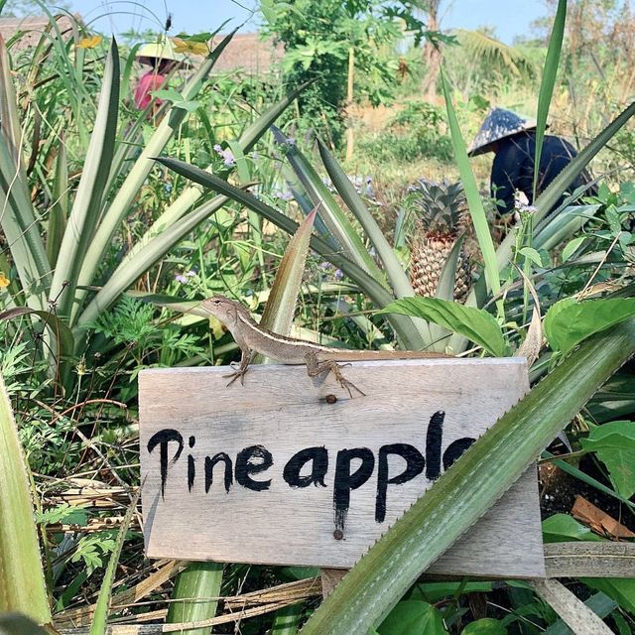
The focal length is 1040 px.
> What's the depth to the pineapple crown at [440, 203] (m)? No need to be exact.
2.07 metres
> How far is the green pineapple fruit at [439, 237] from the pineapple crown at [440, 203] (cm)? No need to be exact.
7 centimetres
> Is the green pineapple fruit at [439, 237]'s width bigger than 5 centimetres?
yes
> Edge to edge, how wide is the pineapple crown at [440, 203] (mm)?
110 millimetres
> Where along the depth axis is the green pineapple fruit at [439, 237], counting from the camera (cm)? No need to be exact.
208 centimetres
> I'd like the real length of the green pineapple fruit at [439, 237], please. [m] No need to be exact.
0.23 metres
